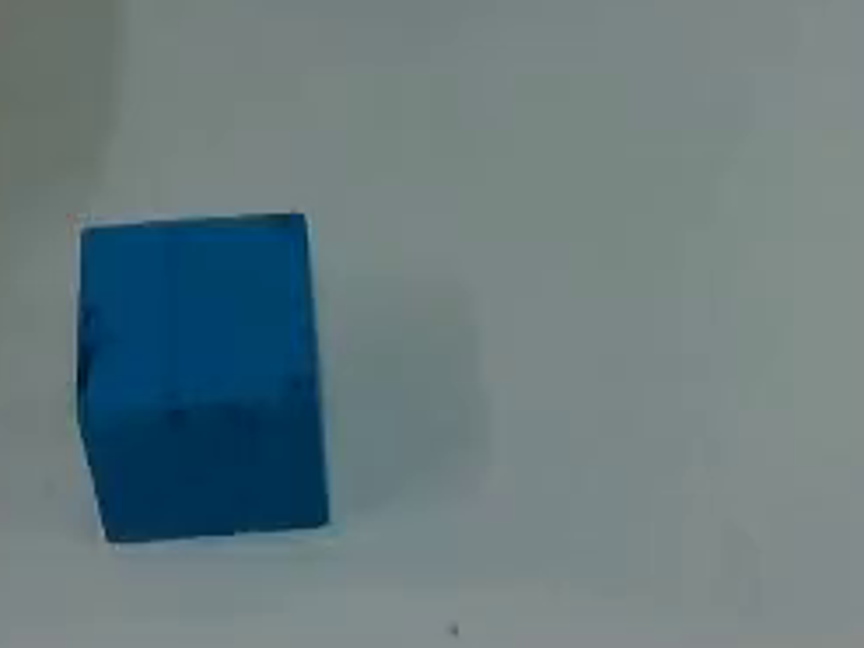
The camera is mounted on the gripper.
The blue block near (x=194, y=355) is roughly 48 millimetres across.
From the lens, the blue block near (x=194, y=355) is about 434 millimetres away.
